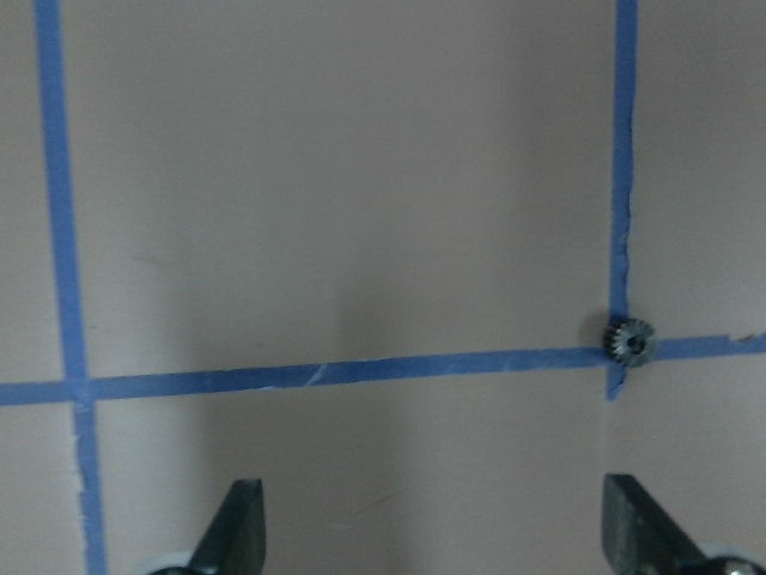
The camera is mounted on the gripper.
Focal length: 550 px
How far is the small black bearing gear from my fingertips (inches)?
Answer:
About 5.7 inches.
